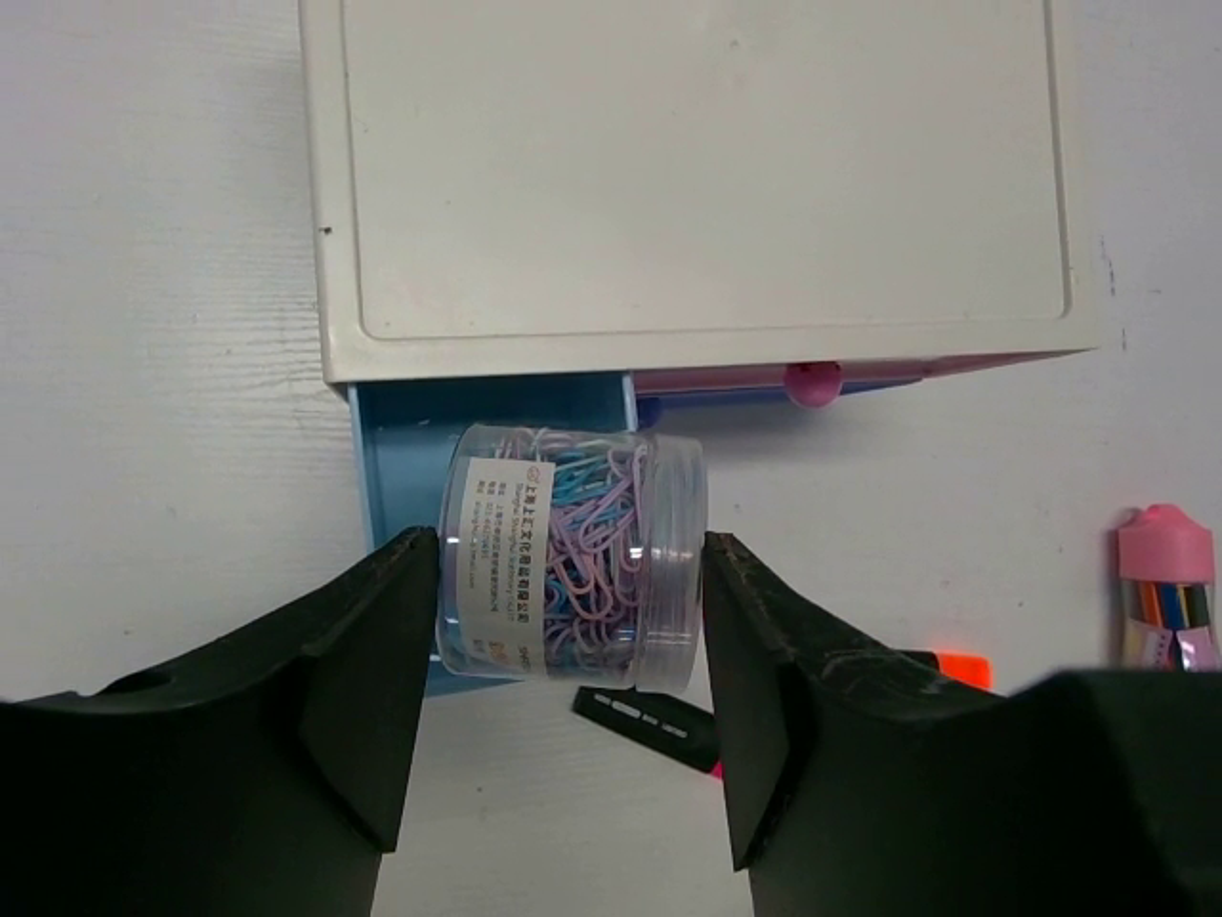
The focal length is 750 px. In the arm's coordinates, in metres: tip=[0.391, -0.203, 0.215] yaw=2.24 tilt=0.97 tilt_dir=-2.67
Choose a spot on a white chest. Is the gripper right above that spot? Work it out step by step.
White chest: pixel (688, 174)
Spot straight below the gripper: (569, 549)
Offset right in the image ~ 0.041 m
Offset up in the image ~ 0.099 m
Image right, in the arm's axes = (cos(yaw), sin(yaw)) = (cos(2.24), sin(2.24)) = (-0.620, 0.784)
Image up, in the arm's axes = (-sin(yaw), cos(yaw)) = (-0.784, -0.620)
Move = offset right * image right + offset up * image up = 0.041 * (-0.620, 0.784) + 0.099 * (-0.784, -0.620) = (-0.103, -0.029) m
New position = tip + move = (0.391, -0.203) + (-0.103, -0.029) = (0.288, -0.232) m
Distance to move = sqrt((-0.103)**2 + (-0.029)**2) = 0.107 m
Lined up (within 0.02 m)? 0.107 >= 0.02, so no
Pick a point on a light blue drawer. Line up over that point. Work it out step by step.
Light blue drawer: pixel (400, 417)
Spot straight below the gripper: (569, 549)
Offset right in the image ~ -0.032 m
Offset up in the image ~ 0.038 m
Image right, in the arm's axes = (cos(yaw), sin(yaw)) = (cos(2.24), sin(2.24)) = (-0.620, 0.784)
Image up, in the arm's axes = (-sin(yaw), cos(yaw)) = (-0.784, -0.620)
Move = offset right * image right + offset up * image up = -0.032 * (-0.620, 0.784) + 0.038 * (-0.784, -0.620) = (-0.010, -0.049) m
New position = tip + move = (0.391, -0.203) + (-0.010, -0.049) = (0.381, -0.252) m
Distance to move = sqrt((-0.010)**2 + (-0.049)**2) = 0.050 m
Lined up before the move (within 0.02 m)? 0.050 >= 0.02, so no
